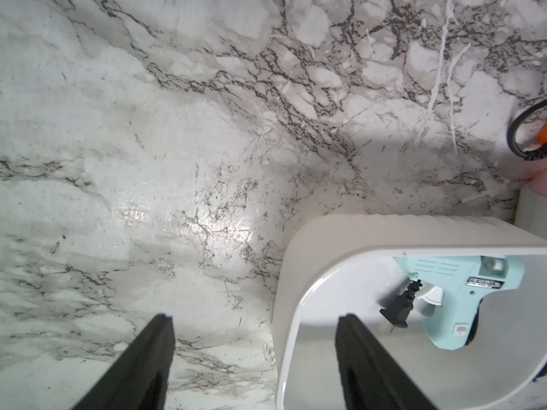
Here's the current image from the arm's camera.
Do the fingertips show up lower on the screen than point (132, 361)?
No.
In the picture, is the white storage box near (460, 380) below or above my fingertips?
The white storage box near (460, 380) appears below the fingertips in the picture.
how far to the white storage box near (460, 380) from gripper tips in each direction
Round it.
Estimate: 8 inches right, 8 inches down and 3 inches forward.
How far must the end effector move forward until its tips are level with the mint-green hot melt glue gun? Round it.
4 inches ahead.
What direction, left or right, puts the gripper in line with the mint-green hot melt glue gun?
Right for the mint-green hot melt glue gun.
